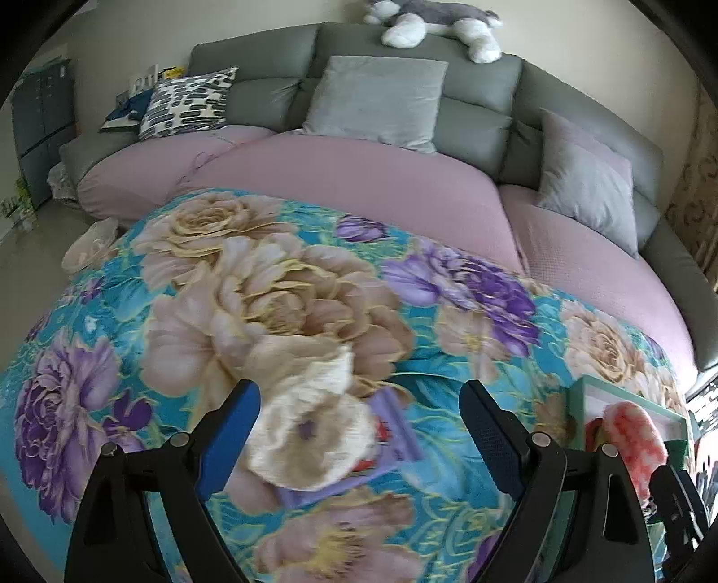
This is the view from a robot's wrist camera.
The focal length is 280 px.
**is there a green-rimmed tray here
Return a boolean.**
true

**Give a pixel on the floral cloth, and its distance along the optical axis in millimetres.**
x=448, y=395, 215 millimetres

**If I'm looking through this camera, how far away is the spot at pixel x=562, y=230? No need to be exact.**
about 495 millimetres

